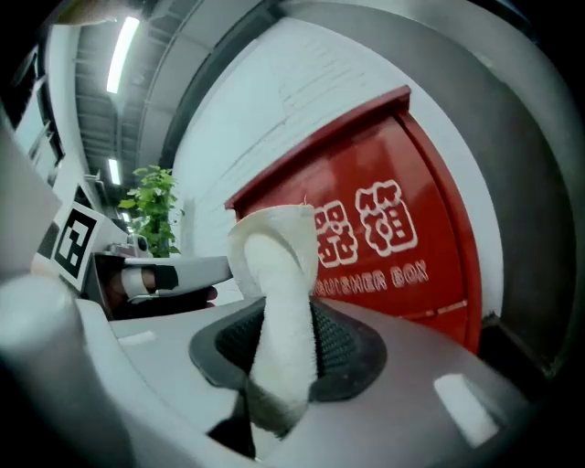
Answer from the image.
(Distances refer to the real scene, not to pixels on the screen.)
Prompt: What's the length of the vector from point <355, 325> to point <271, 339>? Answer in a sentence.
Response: They're about 2.1 inches apart.

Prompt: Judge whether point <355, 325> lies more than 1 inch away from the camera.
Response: Yes.

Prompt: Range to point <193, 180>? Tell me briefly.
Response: 48.3 inches.

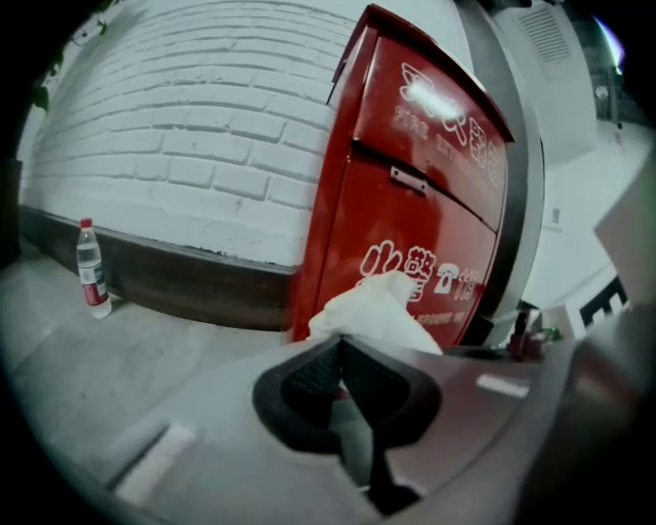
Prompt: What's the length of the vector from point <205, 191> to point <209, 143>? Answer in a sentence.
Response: They're about 4.3 inches apart.

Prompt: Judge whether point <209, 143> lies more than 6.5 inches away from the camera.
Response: Yes.

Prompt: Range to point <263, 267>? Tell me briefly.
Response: 12.4 inches.

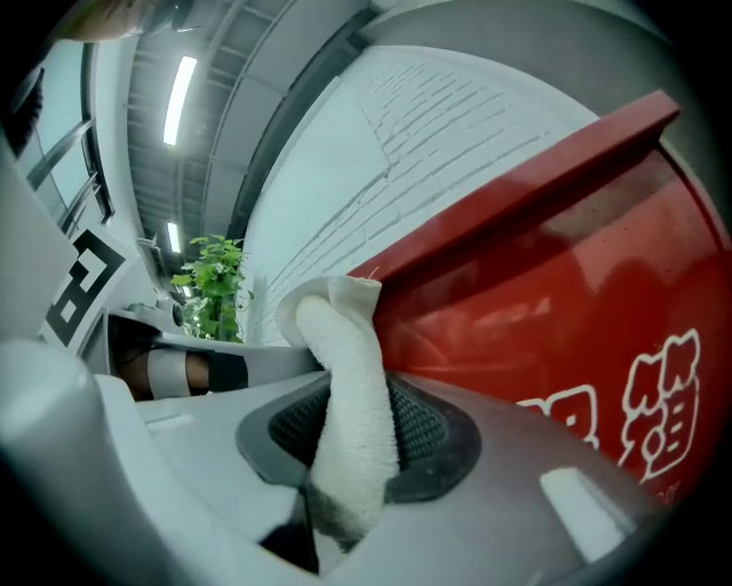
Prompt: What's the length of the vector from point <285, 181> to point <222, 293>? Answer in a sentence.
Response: They're about 42.2 inches apart.

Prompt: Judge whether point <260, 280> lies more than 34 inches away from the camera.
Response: Yes.

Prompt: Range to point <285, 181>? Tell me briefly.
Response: 52.1 inches.

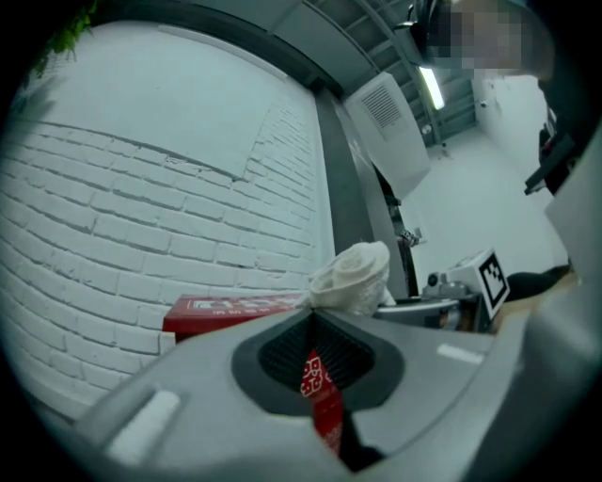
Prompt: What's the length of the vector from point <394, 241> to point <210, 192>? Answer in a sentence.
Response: They're about 34.7 inches apart.

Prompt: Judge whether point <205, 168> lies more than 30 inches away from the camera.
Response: No.

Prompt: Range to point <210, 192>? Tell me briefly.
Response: 15.4 inches.

